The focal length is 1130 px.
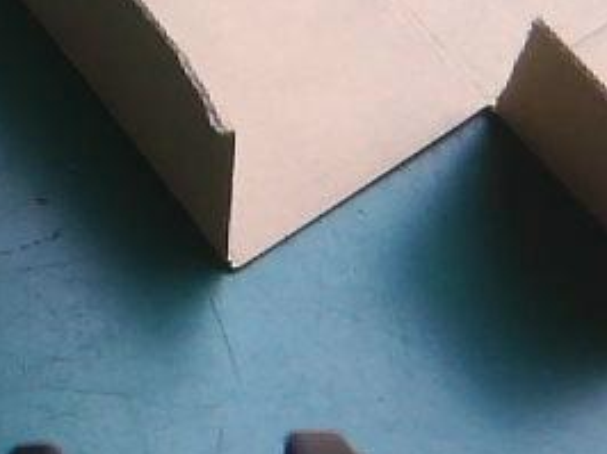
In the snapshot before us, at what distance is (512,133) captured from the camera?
37.5cm

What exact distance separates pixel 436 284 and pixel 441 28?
9.3cm

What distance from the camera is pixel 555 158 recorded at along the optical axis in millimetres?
359

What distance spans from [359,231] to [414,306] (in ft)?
0.093

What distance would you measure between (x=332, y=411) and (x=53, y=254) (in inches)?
3.67

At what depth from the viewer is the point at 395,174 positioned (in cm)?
36.1

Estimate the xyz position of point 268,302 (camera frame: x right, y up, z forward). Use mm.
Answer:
(-11, -22, 335)

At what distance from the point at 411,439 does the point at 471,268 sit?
5.8 cm

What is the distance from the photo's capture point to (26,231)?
0.330m

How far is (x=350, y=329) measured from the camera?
13.25 inches

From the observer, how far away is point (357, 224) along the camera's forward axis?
0.351 meters

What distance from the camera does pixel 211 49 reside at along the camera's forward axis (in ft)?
1.206

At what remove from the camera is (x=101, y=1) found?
0.904ft

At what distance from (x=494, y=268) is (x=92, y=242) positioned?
122 mm

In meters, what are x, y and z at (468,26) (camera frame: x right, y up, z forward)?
(0.055, 0.068, 0.389)

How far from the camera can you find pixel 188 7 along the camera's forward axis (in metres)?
0.373

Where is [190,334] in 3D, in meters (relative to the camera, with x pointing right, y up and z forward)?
(-0.033, -0.031, 0.326)

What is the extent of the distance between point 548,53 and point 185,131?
10.1 cm
